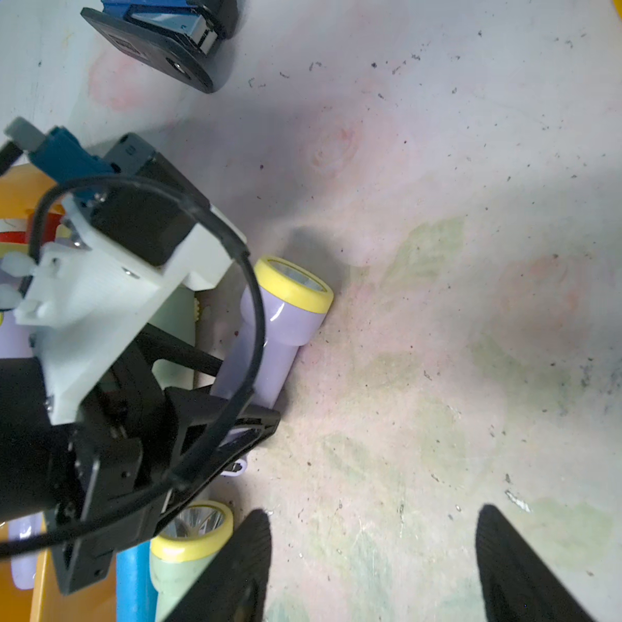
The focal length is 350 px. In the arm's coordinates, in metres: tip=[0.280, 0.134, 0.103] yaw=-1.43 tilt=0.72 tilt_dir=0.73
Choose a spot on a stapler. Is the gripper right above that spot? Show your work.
Stapler: pixel (167, 33)
Spot straight below the gripper: (447, 449)
Gap right in the picture ≈ -0.192 m
Gap up in the picture ≈ 0.269 m
Picture right, in the arm's axes = (cos(yaw), sin(yaw)) = (cos(-1.43), sin(-1.43)) = (0.140, -0.990)
Picture up, in the arm's axes = (-sin(yaw), cos(yaw)) = (0.990, 0.140)
Move = gap right · picture right + gap up · picture up = -0.192 · (0.140, -0.990) + 0.269 · (0.990, 0.140) = (0.239, 0.228) m
New position = tip + move = (0.280, 0.134) + (0.239, 0.228) = (0.519, 0.362) m
Length of the move = √(0.239² + 0.228²) = 0.330 m
Lined up (within 0.02 m)? 0.330 ≥ 0.02, so no
